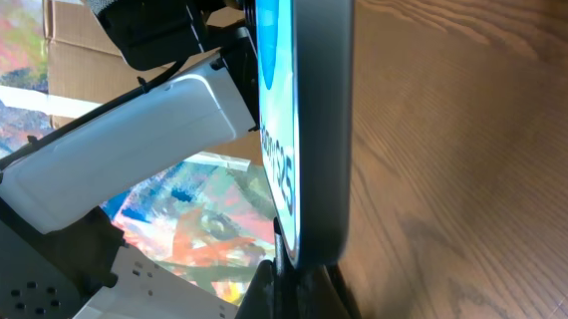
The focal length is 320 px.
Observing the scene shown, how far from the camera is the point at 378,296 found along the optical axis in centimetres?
42.9

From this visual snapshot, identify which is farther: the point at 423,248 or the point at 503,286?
the point at 423,248

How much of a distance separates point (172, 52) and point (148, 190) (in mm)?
814

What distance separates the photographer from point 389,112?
1.588 ft

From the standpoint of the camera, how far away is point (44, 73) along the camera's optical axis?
0.70 metres

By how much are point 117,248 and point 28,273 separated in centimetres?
7.4

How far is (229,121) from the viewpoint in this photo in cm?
22.8

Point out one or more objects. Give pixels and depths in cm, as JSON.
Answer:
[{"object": "phone", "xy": [323, 116], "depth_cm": 4.3}]

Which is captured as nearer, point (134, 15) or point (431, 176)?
point (134, 15)

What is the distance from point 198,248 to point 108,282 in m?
0.84

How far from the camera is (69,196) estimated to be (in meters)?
0.23

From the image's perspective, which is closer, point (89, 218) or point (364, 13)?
point (89, 218)

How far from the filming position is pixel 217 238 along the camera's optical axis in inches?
42.01

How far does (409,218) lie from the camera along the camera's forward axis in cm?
40.1

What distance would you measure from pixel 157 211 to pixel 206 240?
0.19m

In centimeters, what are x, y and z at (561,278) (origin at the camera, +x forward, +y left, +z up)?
(23.5, -20.2, -8.7)

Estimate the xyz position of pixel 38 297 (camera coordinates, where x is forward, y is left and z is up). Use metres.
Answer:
(0.242, 0.189, -0.106)

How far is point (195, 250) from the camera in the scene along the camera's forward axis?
1.08 meters
